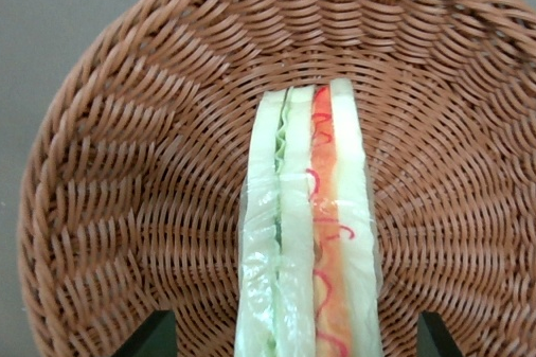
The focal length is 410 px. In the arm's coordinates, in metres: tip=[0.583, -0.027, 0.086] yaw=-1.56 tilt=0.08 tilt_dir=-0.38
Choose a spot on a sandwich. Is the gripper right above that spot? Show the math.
Sandwich: at (309, 265)
Spot straight below the gripper: (299, 318)
Error right in the picture ~ 0.004 m
Error up in the picture ~ 0.027 m
Picture right, in the arm's axes = (cos(yaw), sin(yaw)) = (cos(-1.56), sin(-1.56)) = (0.011, -1.000)
Picture up, in the arm's axes = (-sin(yaw), cos(yaw)) = (1.000, 0.011)
Move = error right * picture right + error up * picture up = 0.004 * (0.011, -1.000) + 0.027 * (1.000, 0.011) = (0.027, -0.004) m
New position = tip + move = (0.583, -0.027) + (0.027, -0.004) = (0.610, -0.031) m
Length of the move = sqrt(0.027**2 + (-0.004)**2) = 0.027 m
Lined up (within 0.02 m)? 0.027 >= 0.02, so no
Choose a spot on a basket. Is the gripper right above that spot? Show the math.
Basket: at (496, 118)
Spot straight below the gripper: (299, 318)
Error right in the picture ~ 0.106 m
Error up in the picture ~ 0.083 m
Picture right, in the arm's axes = (cos(yaw), sin(yaw)) = (cos(-1.56), sin(-1.56)) = (0.011, -1.000)
Picture up, in the arm's axes = (-sin(yaw), cos(yaw)) = (1.000, 0.011)
Move = error right * picture right + error up * picture up = 0.106 * (0.011, -1.000) + 0.083 * (1.000, 0.011) = (0.084, -0.105) m
New position = tip + move = (0.583, -0.027) + (0.084, -0.105) = (0.667, -0.132) m
Length of the move = sqrt(0.084**2 + (-0.105)**2) = 0.134 m
Lined up (within 0.02 m)? 0.134 >= 0.02, so no
